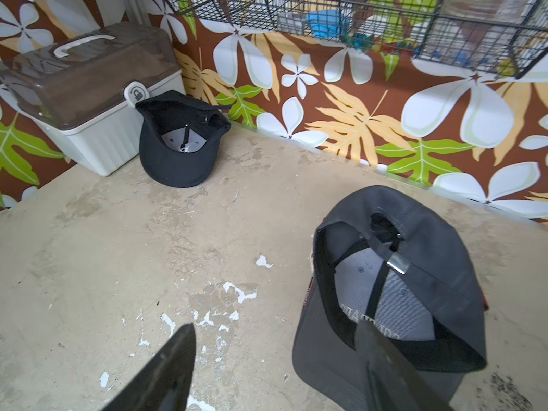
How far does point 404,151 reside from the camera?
1.793 ft

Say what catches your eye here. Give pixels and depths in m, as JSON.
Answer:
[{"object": "shiny metal clasp", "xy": [396, 264], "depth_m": 0.285}, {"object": "grey cap", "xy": [445, 270], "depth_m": 0.256}, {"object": "lidded storage box", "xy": [90, 93], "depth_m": 0.481}]

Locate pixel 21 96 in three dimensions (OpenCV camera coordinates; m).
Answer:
(-0.513, -0.207, 0.468)

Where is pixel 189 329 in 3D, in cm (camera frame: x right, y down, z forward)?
(-3.3, 4.5, 9.0)

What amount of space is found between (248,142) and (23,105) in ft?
1.59

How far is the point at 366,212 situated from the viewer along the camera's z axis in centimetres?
28.0

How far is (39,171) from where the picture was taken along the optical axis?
58.5 centimetres

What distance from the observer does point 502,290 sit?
1.289ft

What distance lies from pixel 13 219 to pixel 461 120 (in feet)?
3.10

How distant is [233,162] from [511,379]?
2.018 ft

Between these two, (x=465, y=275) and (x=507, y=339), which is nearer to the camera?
(x=465, y=275)

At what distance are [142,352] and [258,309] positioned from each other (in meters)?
0.18

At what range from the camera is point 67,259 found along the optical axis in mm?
438

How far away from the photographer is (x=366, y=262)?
1.115 feet

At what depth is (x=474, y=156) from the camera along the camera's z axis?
0.48 metres

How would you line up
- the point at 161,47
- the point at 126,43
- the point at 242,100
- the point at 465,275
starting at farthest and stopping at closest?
the point at 242,100 → the point at 161,47 → the point at 126,43 → the point at 465,275

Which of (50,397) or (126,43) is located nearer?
(50,397)

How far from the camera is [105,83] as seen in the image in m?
0.50
